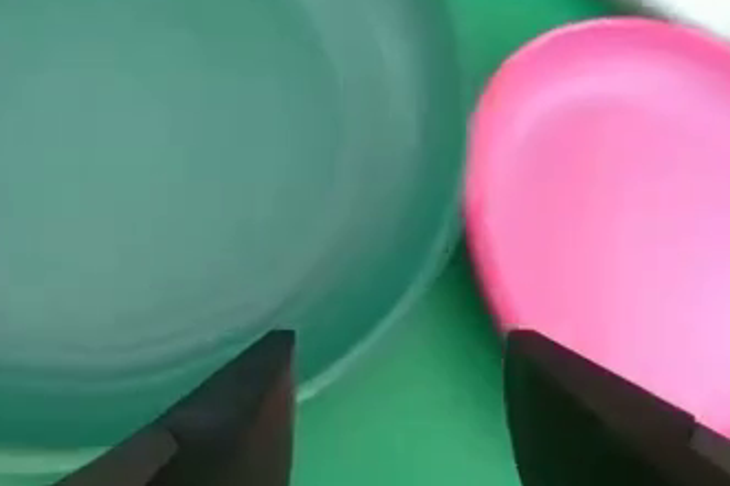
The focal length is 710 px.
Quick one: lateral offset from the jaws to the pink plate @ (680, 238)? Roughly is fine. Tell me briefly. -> Estimate: 140 mm to the right.
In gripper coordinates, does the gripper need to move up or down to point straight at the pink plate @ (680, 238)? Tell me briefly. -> Move the gripper down.
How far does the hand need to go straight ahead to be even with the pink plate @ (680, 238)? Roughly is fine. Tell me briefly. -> About 192 mm, forward only.
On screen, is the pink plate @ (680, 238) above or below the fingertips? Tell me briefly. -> The pink plate @ (680, 238) appears above the fingertips in the image.
